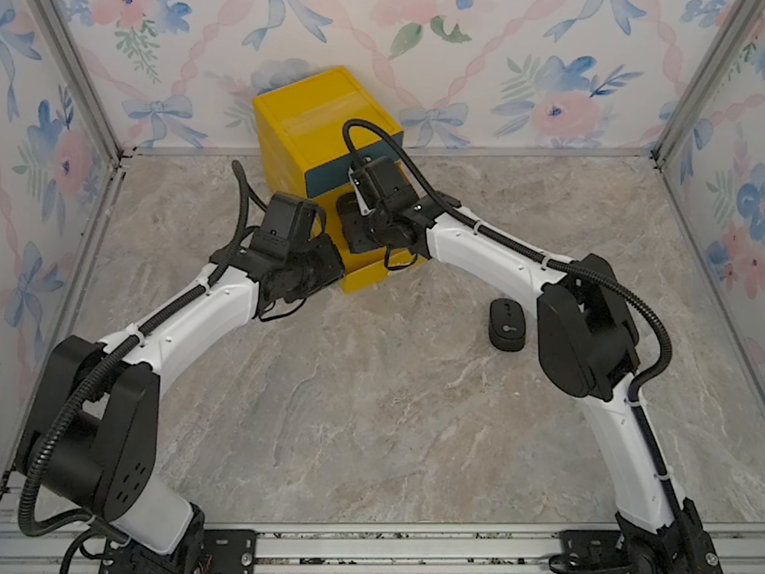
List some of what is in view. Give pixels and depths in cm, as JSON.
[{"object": "black computer mouse", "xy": [507, 316], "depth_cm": 96.7}]
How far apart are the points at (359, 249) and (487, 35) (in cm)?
48.2
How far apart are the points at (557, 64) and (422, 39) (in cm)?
27.2
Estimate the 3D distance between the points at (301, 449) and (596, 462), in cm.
43.4
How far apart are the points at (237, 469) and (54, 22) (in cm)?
79.9
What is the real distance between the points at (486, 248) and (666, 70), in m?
0.718
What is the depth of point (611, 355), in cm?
59.7
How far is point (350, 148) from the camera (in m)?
0.865
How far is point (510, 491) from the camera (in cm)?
81.8
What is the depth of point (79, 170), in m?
1.153
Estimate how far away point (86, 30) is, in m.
1.040
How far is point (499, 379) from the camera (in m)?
0.922
